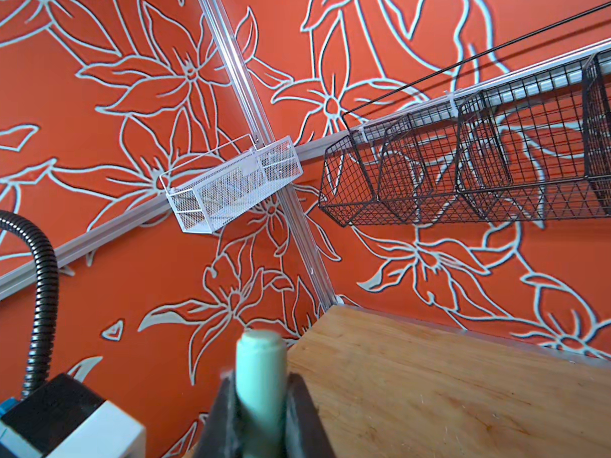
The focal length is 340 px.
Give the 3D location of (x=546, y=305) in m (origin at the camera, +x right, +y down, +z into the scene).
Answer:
(0.368, 0.108, 0.589)

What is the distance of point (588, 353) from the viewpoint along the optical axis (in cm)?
58.1

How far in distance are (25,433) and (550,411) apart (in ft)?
1.951

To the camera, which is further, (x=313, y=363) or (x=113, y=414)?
(x=313, y=363)

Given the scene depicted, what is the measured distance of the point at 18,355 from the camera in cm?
51.7

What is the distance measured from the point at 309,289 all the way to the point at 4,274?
0.667m

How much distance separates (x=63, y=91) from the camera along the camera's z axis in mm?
554

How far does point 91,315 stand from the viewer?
0.589 meters

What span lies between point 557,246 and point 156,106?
737 millimetres

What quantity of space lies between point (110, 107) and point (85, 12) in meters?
0.176

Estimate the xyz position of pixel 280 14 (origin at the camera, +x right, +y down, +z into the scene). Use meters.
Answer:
(-0.053, -0.405, 0.647)

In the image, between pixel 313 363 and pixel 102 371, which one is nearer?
pixel 102 371

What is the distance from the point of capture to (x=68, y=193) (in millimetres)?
562

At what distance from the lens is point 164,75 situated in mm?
680

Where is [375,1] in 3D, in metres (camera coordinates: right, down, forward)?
(0.106, -0.336, 0.522)

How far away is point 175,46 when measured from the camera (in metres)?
0.698

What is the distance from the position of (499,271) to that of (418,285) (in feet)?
0.535

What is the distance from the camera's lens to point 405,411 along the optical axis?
1.904 ft

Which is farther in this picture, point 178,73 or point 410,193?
point 178,73

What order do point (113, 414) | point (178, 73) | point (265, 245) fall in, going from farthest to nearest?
point (265, 245) > point (178, 73) > point (113, 414)

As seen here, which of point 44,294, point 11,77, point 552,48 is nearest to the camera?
point 44,294

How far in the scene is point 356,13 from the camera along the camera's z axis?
55.0 centimetres

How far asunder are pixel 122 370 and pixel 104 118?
18.01 inches
